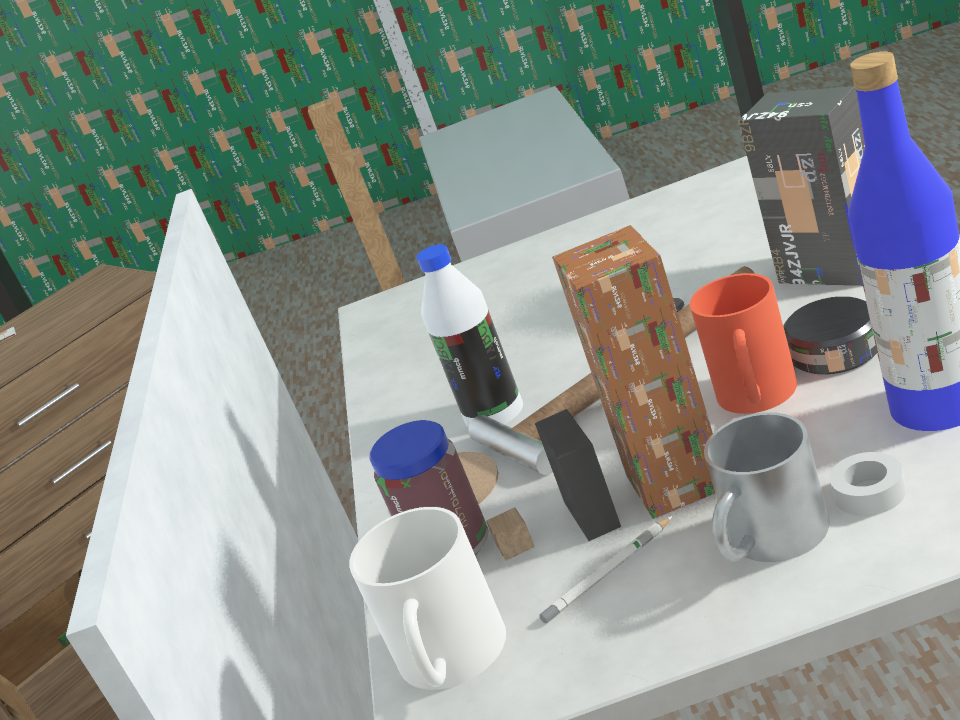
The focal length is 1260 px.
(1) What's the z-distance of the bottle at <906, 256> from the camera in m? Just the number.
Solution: 0.933
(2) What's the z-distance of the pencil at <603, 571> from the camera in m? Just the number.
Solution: 0.983
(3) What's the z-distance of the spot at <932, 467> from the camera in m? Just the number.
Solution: 0.970
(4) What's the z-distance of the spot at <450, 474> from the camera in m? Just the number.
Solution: 1.028
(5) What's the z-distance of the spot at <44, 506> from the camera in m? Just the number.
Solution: 2.442
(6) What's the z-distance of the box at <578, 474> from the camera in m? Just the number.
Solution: 1.003
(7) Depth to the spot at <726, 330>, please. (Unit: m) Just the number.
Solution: 1.073
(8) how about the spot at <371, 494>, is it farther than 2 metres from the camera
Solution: No.
